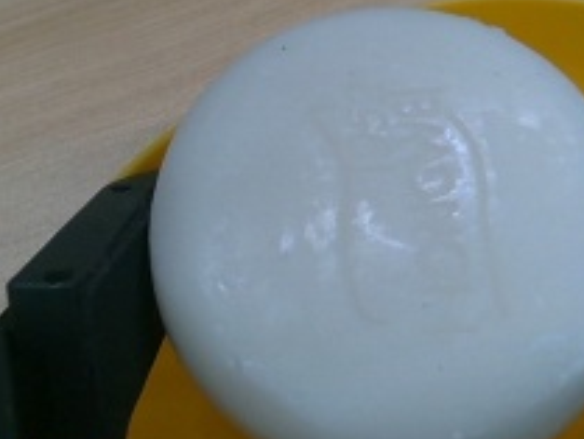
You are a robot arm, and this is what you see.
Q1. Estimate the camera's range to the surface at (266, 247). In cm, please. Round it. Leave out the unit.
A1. 7

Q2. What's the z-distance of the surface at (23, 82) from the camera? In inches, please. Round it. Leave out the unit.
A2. 6

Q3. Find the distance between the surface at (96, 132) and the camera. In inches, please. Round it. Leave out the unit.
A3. 6

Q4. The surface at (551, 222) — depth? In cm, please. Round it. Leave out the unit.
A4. 7

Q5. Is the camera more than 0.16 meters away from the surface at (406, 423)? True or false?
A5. False.

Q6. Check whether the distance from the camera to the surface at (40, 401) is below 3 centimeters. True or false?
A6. False.

